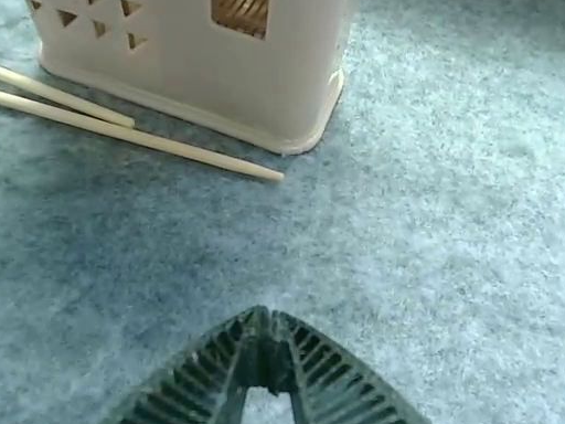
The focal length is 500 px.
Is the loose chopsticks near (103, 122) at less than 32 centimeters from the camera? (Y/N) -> Y.
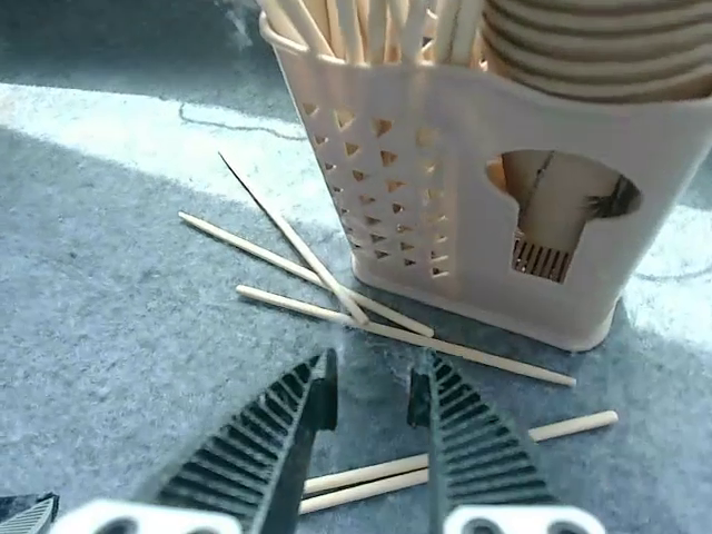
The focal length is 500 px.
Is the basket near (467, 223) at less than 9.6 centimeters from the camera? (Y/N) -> N.
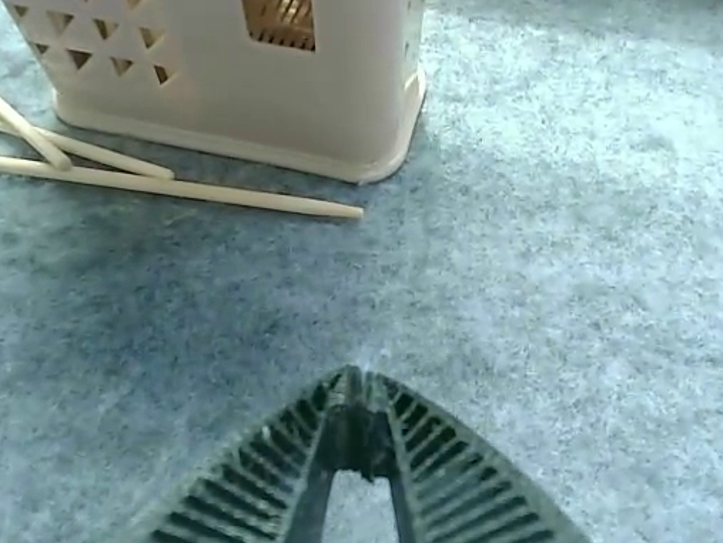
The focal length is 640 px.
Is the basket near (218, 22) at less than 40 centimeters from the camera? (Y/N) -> Y.
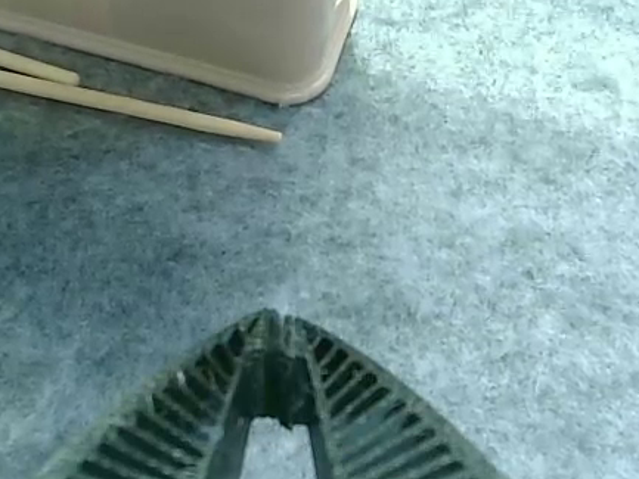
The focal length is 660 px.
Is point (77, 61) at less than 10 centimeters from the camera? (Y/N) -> N.
